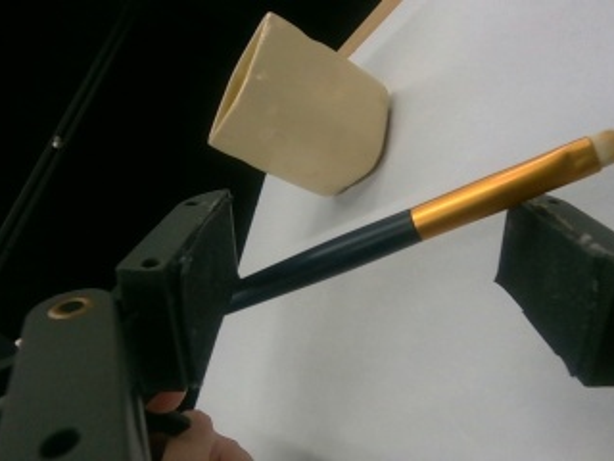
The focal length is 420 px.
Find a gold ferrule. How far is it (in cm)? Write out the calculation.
Position in the image: (565, 166)
Edges: (414, 226), (596, 152)
Span in the image = √((596 - 414)² + (226 - 152)²) = 196 px
True span ≈ 4.2 cm
Distance = focal length × true span / span in the image = 420 × 4.2 / 196 = 9.0 cm
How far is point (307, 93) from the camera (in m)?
0.272
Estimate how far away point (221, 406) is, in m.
0.408
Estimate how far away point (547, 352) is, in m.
0.147
